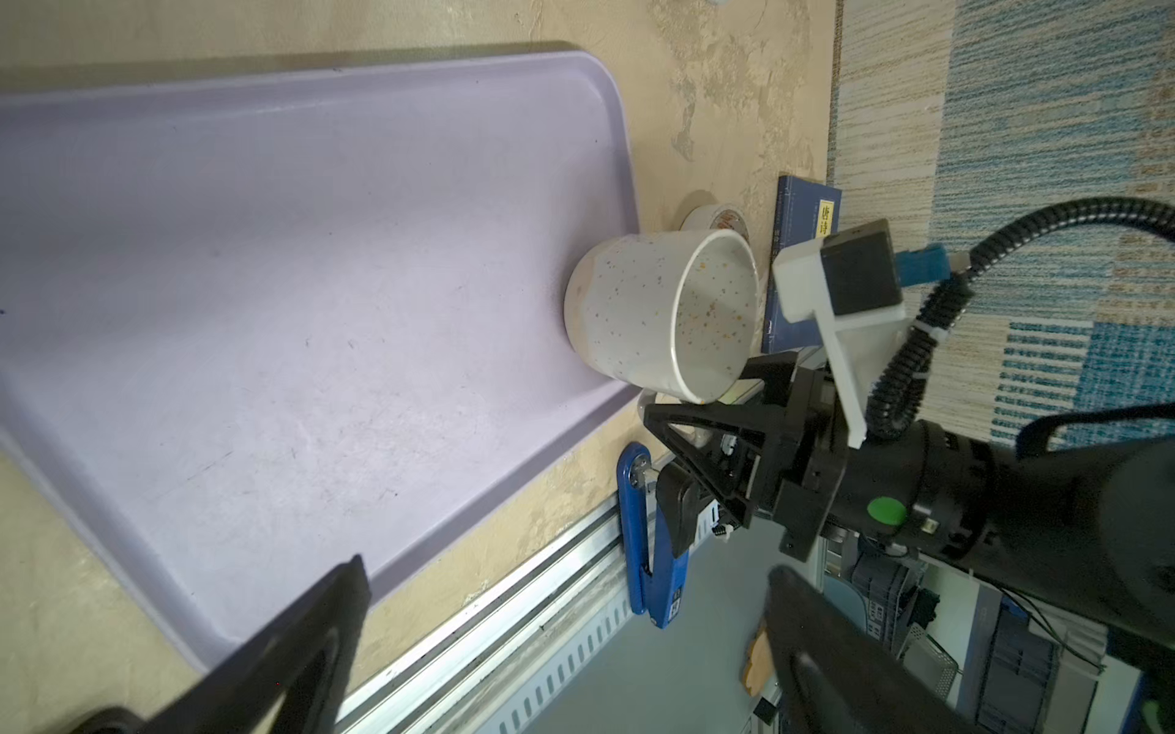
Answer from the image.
Depth to the blue book, please.
Answer: 47.3 centimetres
is the speckled white mug thinner than 4 centimetres across
Yes or no?
Answer: no
Actual length of the speckled white mug, please.
Answer: 11.9 centimetres
Determine the distance from the blue book at (805,202) to the speckled white mug at (663,292).
Answer: 38.1 centimetres
